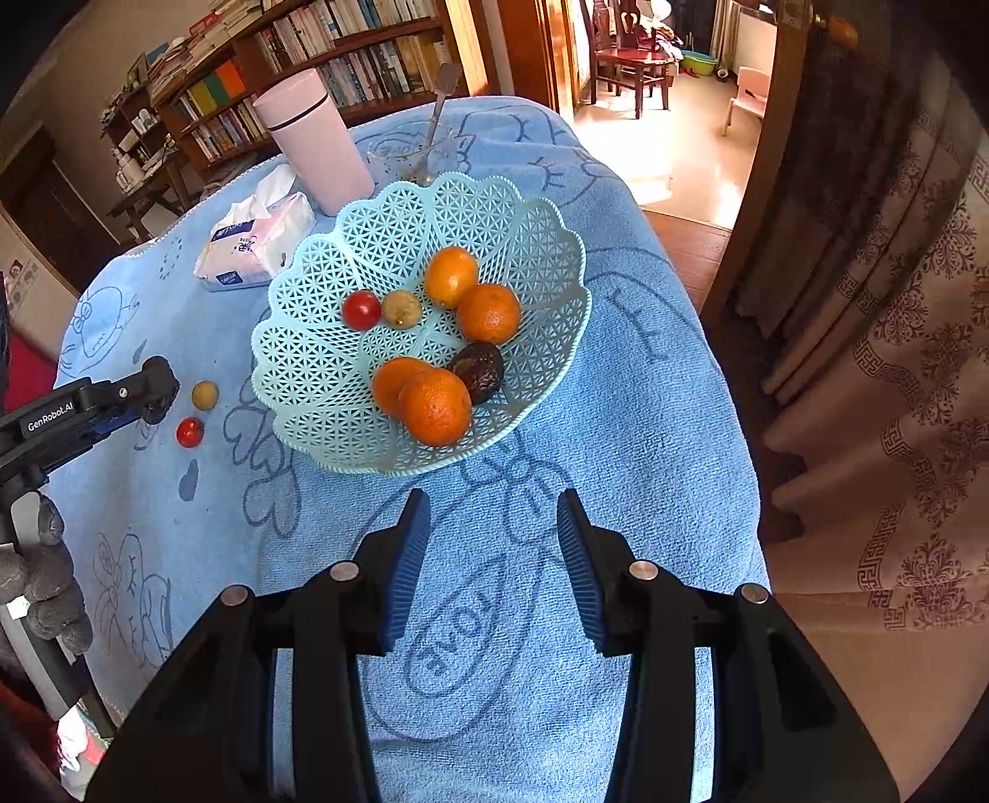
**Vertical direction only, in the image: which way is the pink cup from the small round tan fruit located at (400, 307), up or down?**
up

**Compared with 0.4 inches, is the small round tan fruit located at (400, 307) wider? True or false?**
true

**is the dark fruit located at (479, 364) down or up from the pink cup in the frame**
down

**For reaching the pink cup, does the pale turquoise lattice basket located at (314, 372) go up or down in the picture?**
up

